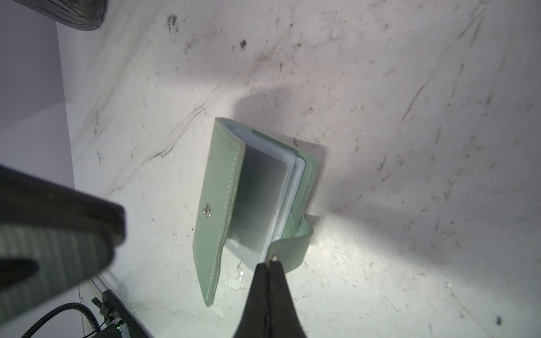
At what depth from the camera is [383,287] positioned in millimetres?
111

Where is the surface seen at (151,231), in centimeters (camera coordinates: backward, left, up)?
(-25.5, 15.4, -8.3)

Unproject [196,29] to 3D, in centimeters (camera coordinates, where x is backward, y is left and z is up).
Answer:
(-17.0, 6.3, 11.3)

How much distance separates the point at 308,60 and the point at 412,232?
0.109 metres

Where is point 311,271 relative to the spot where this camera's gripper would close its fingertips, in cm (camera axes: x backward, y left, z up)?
(-4.0, -3.1, -2.0)

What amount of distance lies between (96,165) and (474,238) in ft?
1.565

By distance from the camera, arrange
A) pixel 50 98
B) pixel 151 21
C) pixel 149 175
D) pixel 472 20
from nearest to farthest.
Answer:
1. pixel 472 20
2. pixel 151 21
3. pixel 149 175
4. pixel 50 98

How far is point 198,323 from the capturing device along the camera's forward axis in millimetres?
218

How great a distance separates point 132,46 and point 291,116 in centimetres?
23.5

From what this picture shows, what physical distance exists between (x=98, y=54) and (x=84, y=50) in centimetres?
6.0

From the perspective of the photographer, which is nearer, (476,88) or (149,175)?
(476,88)

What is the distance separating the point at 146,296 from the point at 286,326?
0.326 m

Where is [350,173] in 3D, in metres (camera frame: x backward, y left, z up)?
(-0.114, -0.050, -0.005)

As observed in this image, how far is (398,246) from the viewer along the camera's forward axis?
0.105 meters

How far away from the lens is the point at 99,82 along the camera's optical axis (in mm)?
299

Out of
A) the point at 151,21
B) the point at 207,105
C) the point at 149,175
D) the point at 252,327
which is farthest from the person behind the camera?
the point at 149,175

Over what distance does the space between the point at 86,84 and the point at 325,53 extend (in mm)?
414

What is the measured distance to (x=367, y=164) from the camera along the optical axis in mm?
109

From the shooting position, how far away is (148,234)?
26.2 centimetres

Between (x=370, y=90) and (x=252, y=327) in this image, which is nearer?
(x=252, y=327)

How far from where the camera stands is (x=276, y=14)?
0.128 meters

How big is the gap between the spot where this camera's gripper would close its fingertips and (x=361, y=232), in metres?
0.061

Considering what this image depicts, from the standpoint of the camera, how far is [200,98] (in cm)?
17.7

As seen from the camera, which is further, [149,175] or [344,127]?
[149,175]

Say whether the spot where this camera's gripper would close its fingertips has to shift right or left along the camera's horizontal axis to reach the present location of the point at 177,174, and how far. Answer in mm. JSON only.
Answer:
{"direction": "left", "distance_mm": 100}

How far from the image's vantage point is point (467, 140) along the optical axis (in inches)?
3.38

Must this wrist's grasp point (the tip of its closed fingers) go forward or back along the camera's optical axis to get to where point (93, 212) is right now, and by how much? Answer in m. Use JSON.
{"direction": "back", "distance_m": 0.037}
